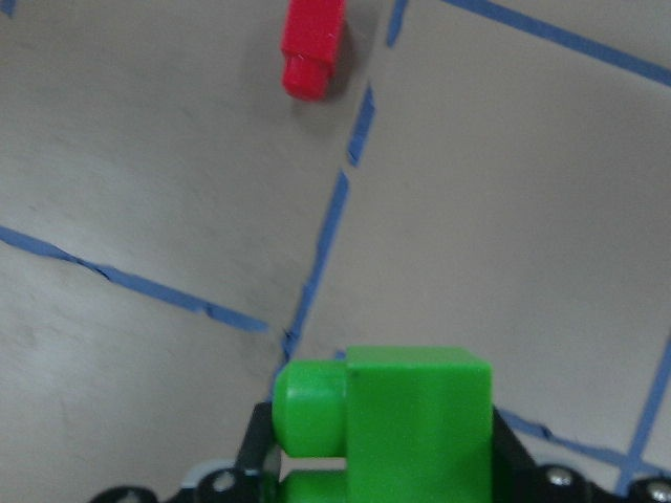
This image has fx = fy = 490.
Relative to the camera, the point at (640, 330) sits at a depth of 31.9 cm.
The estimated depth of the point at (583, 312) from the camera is 31.9 cm.
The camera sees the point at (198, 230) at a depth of 31.8 cm.
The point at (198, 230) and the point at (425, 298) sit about 15.4 cm from each other.
